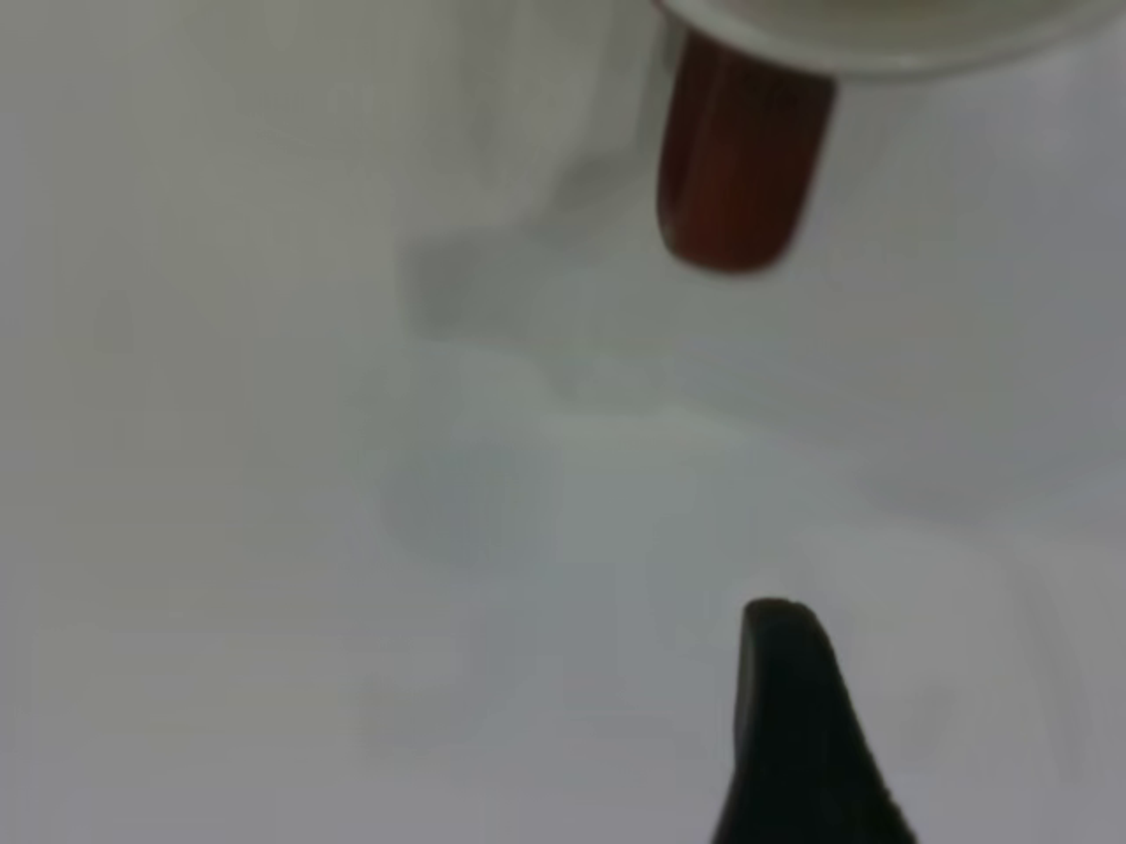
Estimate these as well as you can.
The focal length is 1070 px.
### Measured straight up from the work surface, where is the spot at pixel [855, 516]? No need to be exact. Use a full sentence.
Measured up from the work surface, the spot at pixel [855, 516] is at 0 in.

